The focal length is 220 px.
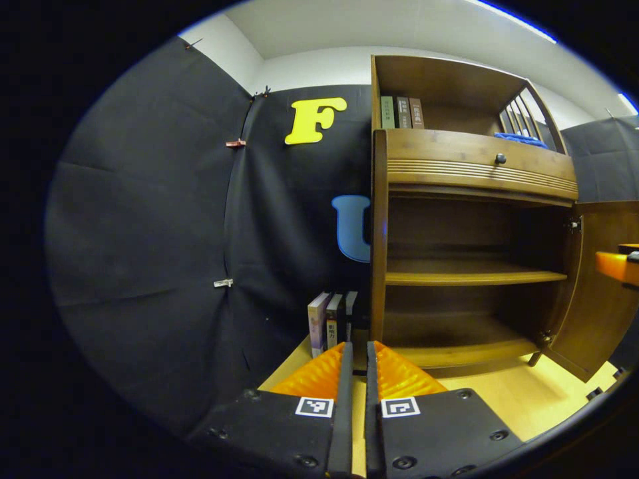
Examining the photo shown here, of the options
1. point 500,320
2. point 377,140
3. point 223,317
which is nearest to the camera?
point 377,140

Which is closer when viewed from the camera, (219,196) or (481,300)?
(481,300)

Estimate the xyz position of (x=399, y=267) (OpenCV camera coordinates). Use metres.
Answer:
(0.208, 0.086, 0.528)

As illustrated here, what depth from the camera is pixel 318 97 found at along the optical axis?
36.22 inches

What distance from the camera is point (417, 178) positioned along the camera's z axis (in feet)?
1.28

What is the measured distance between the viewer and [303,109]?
92.9cm

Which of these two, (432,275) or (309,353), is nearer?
(432,275)

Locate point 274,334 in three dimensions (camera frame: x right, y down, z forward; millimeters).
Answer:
(-258, 559, 1010)

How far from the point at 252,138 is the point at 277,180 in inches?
13.10

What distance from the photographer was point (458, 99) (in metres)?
0.59

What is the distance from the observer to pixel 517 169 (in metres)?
0.30

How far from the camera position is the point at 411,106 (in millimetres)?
588

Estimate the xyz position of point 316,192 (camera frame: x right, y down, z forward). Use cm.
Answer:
(-1.8, -23.3, 91.5)

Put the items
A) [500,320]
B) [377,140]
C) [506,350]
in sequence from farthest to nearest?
[500,320], [506,350], [377,140]

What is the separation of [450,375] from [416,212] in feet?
2.12

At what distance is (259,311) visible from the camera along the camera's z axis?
39.48 inches

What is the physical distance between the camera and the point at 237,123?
91.0 cm

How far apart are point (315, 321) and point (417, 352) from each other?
1.095 ft

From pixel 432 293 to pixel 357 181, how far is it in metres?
0.62

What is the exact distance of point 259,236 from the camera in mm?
975

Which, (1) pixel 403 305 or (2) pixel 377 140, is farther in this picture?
(1) pixel 403 305

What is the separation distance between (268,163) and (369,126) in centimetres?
52.1

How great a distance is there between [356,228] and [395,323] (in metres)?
0.47
